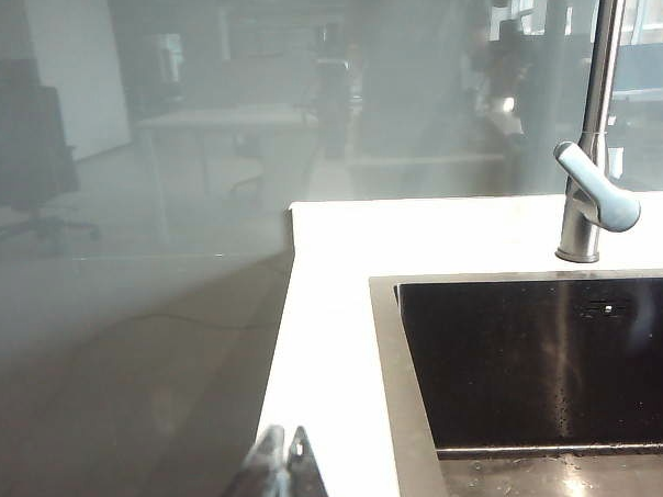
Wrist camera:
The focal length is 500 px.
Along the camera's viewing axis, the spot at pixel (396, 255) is 60.5 centimetres out.
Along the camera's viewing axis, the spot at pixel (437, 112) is 60.9 centimetres out.
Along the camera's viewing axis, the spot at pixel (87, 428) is 73.8 centimetres out.
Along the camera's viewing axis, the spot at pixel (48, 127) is 60.7 centimetres out.
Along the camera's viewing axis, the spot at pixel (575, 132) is 61.4 centimetres out.
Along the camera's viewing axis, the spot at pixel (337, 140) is 62.0 centimetres out.
